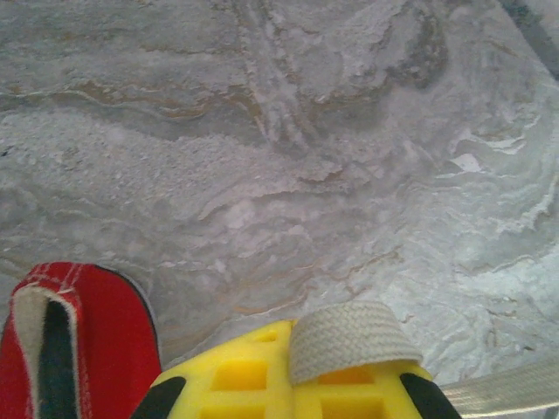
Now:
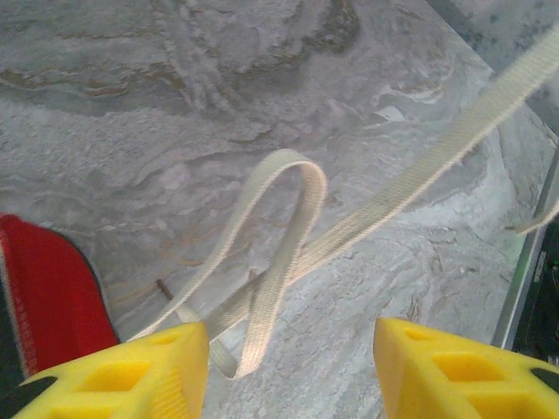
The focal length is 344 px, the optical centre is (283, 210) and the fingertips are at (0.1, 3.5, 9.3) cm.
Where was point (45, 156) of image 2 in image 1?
[116, 180]
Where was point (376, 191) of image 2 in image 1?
[440, 250]
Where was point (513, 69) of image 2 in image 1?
out of view
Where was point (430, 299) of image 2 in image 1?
[479, 377]
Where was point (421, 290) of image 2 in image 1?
[471, 365]
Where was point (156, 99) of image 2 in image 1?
[230, 126]
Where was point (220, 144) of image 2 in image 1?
[289, 182]
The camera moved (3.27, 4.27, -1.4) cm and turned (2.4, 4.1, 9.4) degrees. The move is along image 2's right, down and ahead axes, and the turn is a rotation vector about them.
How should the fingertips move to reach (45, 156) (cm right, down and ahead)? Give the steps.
Same point in image 1: (116, 180)
Lens distortion: small
With the camera's turn undone = (116, 180) rotated by (-2.4, -4.1, -9.4) degrees = (83, 224)
Disparity in y = 224 - 156 = 68 px
Pixels from centre = 224 - 210 = 14 px
Depth = (focal length · move down - pixels from centre · move ahead) / disparity = (344 · 4.27 - 14 · (-1.4)) / 68 = (1468.88 - (-19.6)) / 68 = 1488.48 / 68 = 21.9 cm
Right of the camera ≈ -15.4 cm
Down from the camera ≈ -3.4 cm
From the fingertips = (right, down, depth) - fingertips = (-15.4, -3.4, 21.9) - (0.1, 3.5, 9.3) = (-15.5, -6.9, 12.6) cm
Between the fingers? no
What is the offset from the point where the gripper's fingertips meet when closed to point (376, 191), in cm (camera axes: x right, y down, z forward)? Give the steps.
Same point in image 1: (440, 250)
Lens distortion: small
With the camera's turn undone = (440, 250) rotated by (-2.4, -4.1, -9.4) degrees = (417, 240)
Disparity in y = 240 - 191 = 49 px
Pixels from centre = 240 - 210 = 30 px
Depth = (focal length · move down - pixels from centre · move ahead) / disparity = (344 · 4.27 - 30 · (-1.4)) / 49 = (1468.88 - (-42)) / 49 = 1510.88 / 49 = 30.8 cm
Right of the camera = (x - centre x) · depth / focal length = (376 - 283) · 30.8 / 344 = 8.3 cm
Down from the camera = (y - centre y) · depth / focal length = (191 - 210) · 30.8 / 344 = -1.7 cm
From the fingertips = (right, down, depth) - fingertips = (8.3, -1.7, 30.8) - (0.1, 3.5, 9.3) = (8.2, -5.2, 21.5) cm
Between the fingers? no
